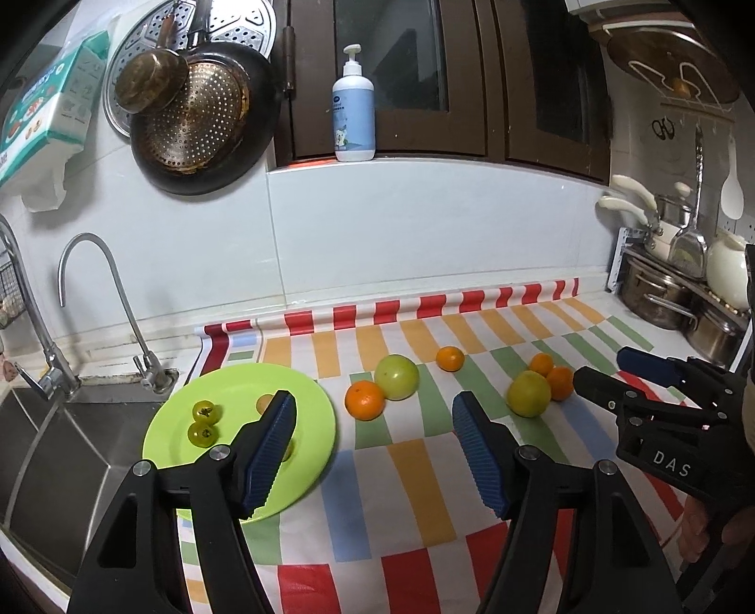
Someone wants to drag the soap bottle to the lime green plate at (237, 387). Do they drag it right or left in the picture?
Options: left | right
left
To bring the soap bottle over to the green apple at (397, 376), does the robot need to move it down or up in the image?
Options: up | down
down
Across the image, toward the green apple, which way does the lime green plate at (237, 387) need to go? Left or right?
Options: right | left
right
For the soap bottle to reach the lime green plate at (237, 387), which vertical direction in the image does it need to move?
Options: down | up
down
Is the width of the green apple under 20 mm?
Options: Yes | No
No
